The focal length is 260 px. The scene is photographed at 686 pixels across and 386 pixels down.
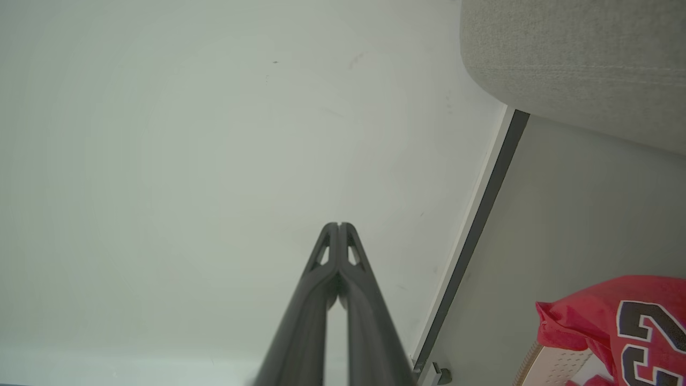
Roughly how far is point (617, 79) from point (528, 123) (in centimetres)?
54.4

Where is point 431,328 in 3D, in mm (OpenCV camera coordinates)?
(335, 426, 953)

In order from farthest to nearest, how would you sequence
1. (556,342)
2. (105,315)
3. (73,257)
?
(105,315)
(73,257)
(556,342)

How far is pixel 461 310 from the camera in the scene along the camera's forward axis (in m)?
0.84

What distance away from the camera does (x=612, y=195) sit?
422mm

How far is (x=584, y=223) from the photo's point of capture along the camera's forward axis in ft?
1.54

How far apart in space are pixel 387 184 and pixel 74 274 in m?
0.96

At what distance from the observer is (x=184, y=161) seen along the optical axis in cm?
61.5

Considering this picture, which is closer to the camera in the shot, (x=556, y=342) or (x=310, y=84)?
(x=556, y=342)

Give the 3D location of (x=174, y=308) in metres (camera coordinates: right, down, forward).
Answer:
(-0.546, 0.316, 0.850)

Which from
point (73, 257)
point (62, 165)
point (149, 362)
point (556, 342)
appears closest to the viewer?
point (556, 342)

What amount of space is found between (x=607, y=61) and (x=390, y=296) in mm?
814

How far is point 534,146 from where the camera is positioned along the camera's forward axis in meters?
0.59

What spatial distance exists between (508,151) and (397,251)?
392 millimetres

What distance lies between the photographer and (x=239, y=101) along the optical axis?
558 millimetres

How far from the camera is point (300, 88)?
0.55 metres

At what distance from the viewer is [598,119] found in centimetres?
19.9

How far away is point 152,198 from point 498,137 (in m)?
0.87

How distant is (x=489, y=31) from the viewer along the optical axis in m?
0.25

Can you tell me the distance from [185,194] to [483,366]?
935 millimetres

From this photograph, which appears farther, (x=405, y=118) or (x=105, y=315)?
(x=105, y=315)

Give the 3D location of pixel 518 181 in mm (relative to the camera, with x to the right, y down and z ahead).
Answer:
(442, -78, 636)
